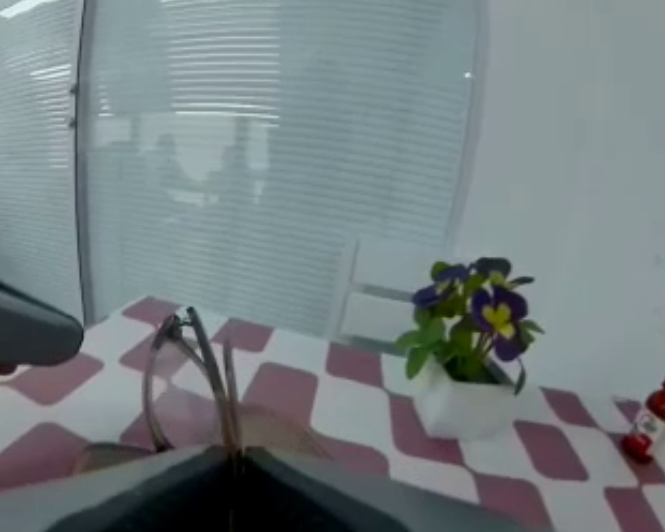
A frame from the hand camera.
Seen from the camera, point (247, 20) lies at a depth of 0.687 m.
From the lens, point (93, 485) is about 0.054 m away.
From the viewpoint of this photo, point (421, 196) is 0.775 m away.
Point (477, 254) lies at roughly 0.771 m from the camera.
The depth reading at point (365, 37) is 0.692 m.
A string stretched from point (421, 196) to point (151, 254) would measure 0.752 m.
